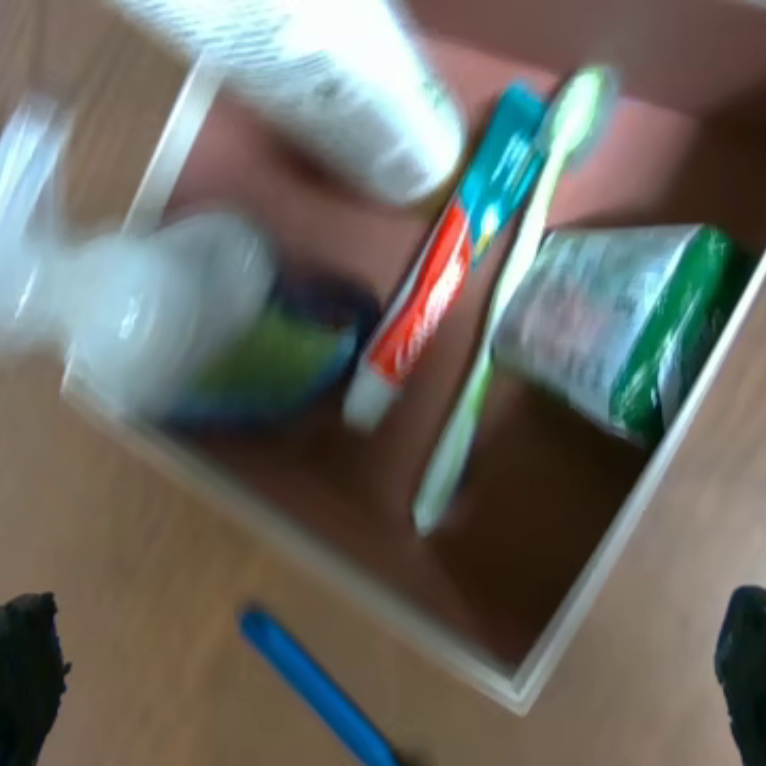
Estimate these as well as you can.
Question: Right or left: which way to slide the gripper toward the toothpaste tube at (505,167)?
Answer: Compared with the jaws, the toothpaste tube at (505,167) is off to the right.

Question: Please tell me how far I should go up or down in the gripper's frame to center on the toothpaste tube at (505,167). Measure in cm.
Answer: The gripper's vertical error to the toothpaste tube at (505,167), expressed in its own frame, is 3.0 cm up.

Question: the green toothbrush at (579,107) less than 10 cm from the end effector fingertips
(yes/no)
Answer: No.

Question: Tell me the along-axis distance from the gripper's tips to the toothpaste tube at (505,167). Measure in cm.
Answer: Along the gripper's pointing direction, the toothpaste tube at (505,167) lies ahead of the fingertips by 21.0 cm.

